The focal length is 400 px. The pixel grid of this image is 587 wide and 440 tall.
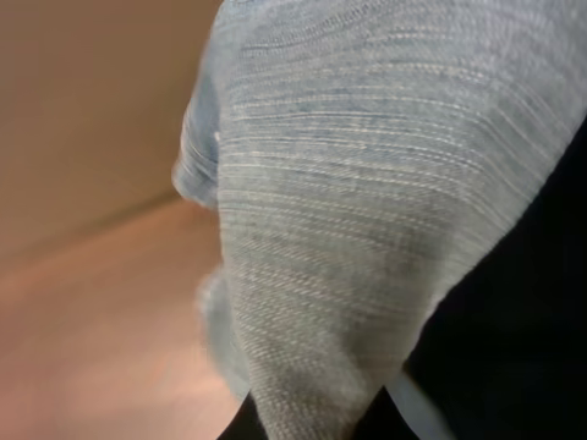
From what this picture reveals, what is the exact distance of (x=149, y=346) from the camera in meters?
0.346

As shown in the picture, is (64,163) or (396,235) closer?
(396,235)

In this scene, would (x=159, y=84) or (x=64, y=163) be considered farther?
(x=64, y=163)

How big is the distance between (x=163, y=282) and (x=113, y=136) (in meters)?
0.137

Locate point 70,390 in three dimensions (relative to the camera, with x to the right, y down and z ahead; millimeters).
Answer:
(-202, 155, 374)

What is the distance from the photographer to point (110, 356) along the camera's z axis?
36.3cm

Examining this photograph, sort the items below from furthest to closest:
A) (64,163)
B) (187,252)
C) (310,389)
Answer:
(187,252)
(64,163)
(310,389)

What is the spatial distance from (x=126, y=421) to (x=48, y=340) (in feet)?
0.444

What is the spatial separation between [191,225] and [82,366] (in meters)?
0.165

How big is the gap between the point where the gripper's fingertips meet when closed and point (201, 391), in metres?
0.248

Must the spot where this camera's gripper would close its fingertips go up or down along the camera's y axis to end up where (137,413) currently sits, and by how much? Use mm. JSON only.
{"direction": "down", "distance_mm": 123}

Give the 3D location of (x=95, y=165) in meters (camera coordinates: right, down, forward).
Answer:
(-0.151, -0.042, 0.316)

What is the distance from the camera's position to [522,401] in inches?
8.13

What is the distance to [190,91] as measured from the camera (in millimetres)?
250

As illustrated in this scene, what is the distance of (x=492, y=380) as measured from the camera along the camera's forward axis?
218mm

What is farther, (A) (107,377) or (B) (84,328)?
(B) (84,328)

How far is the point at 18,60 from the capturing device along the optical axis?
211 millimetres

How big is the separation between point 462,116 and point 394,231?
2.8cm

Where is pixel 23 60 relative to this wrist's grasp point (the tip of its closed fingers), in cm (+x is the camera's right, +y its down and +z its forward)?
(-14.4, -11.6, 11.7)

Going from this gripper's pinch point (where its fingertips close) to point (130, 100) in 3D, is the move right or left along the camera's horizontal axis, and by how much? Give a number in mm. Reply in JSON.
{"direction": "left", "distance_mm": 107}

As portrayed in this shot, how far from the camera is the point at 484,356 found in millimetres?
224

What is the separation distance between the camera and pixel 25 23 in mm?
191

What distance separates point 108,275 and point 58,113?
0.188 m

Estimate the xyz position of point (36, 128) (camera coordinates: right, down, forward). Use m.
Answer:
(-0.163, -0.058, 0.263)

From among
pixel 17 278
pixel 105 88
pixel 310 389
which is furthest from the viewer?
pixel 17 278

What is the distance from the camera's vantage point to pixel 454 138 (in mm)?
80
